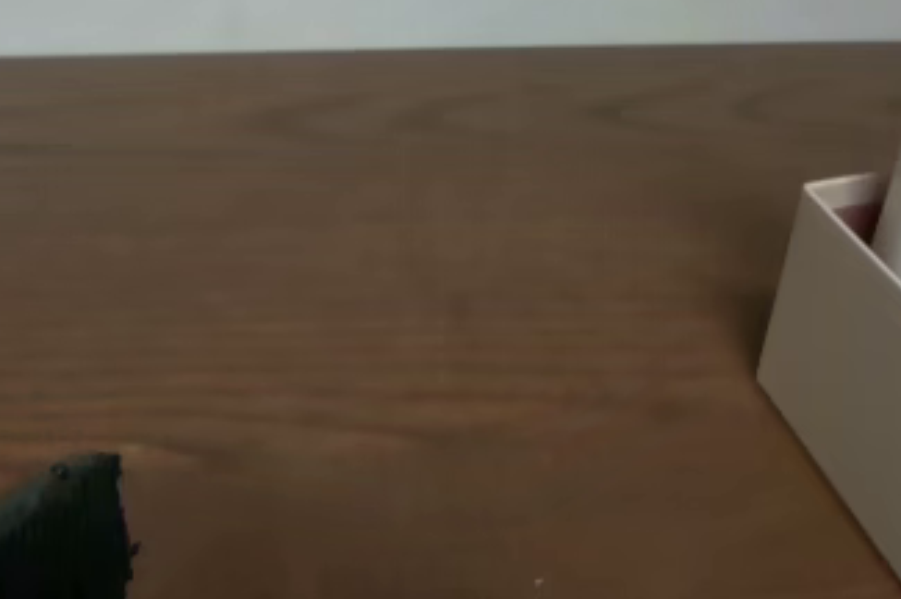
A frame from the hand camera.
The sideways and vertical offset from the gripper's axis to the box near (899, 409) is 10.9 centimetres to the right and 11.1 centimetres down.
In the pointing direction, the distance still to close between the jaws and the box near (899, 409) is 14.2 centimetres.
